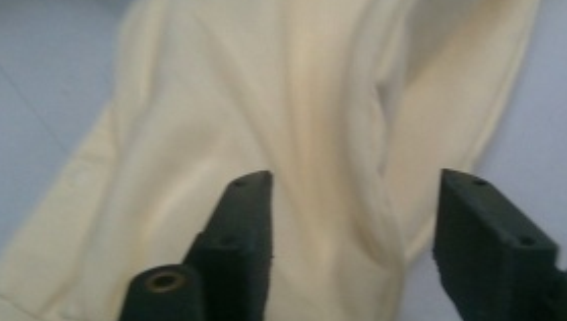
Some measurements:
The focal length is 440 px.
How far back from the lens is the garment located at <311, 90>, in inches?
6.9
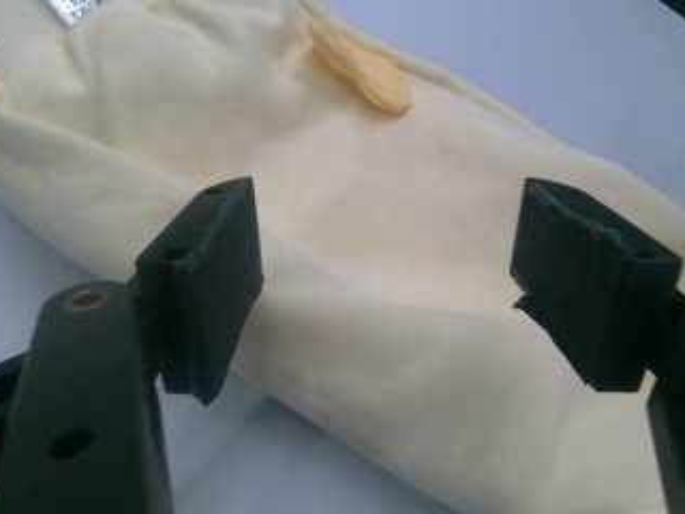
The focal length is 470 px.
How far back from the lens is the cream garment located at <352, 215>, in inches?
7.2
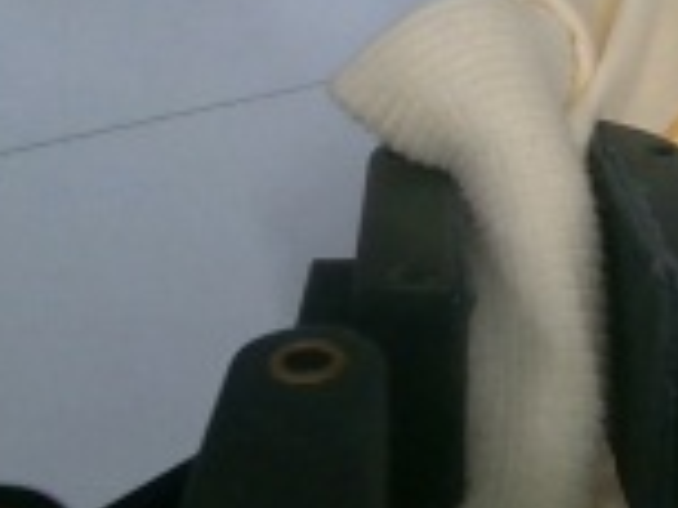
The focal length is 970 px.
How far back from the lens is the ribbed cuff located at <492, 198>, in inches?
3.6
